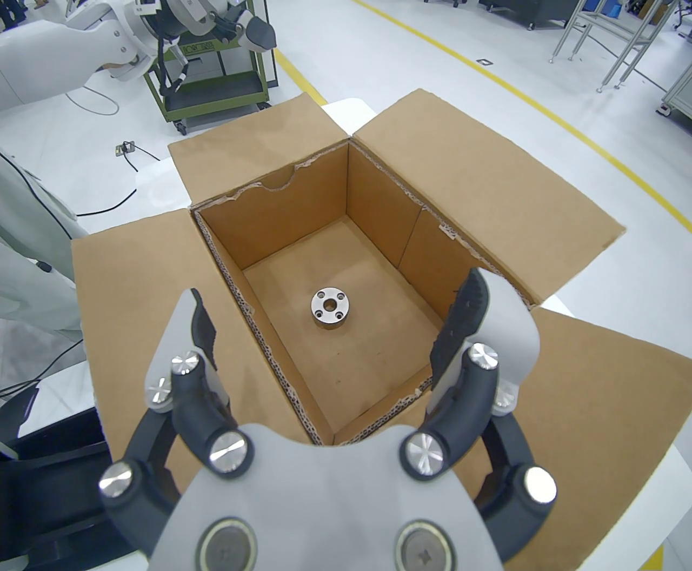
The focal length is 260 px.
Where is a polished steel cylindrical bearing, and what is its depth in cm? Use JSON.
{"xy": [330, 302], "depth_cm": 38.8}
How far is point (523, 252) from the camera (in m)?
0.24
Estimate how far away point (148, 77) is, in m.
1.30
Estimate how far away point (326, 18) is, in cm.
232.1
